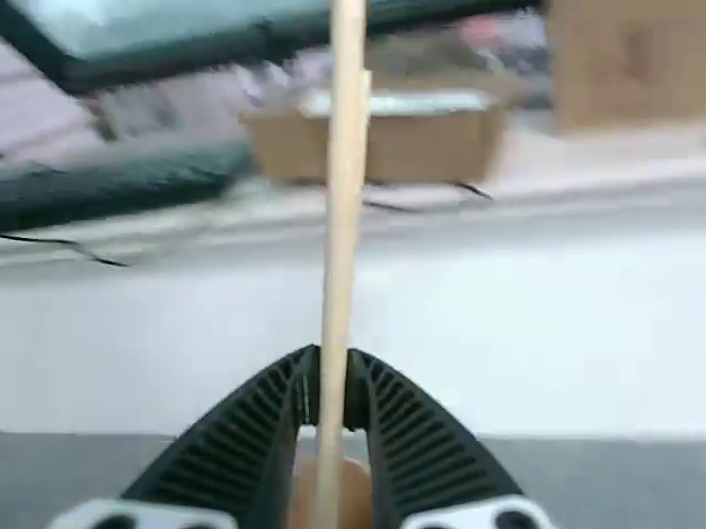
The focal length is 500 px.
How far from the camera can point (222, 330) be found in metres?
0.491

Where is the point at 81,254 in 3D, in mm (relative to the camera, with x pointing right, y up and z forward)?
(-256, 10, 452)

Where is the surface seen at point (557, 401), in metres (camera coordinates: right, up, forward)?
(0.177, -0.125, 0.458)

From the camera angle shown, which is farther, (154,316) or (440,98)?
(154,316)

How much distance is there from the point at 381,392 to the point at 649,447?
1.421ft

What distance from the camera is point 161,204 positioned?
427 mm

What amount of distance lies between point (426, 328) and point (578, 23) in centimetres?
26.3

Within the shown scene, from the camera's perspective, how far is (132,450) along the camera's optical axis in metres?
0.562

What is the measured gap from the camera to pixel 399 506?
0.261 feet

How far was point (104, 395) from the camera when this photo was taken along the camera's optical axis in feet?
1.856

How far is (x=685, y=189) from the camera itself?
1.112 feet

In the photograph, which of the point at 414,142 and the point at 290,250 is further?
the point at 290,250

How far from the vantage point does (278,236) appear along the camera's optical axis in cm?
42.7

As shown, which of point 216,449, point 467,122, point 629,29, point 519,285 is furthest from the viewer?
point 519,285

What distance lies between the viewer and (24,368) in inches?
22.44

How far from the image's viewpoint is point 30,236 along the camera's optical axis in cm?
45.8

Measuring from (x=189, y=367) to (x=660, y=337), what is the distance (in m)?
0.443

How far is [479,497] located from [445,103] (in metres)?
0.265

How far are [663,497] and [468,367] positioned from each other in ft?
0.596

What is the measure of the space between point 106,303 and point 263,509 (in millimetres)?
486

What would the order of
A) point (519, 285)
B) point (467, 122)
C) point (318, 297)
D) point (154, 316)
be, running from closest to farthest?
point (467, 122) < point (519, 285) < point (318, 297) < point (154, 316)

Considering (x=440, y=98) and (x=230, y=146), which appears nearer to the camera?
(x=440, y=98)

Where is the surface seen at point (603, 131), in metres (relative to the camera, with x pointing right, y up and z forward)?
(0.178, 0.099, 0.370)
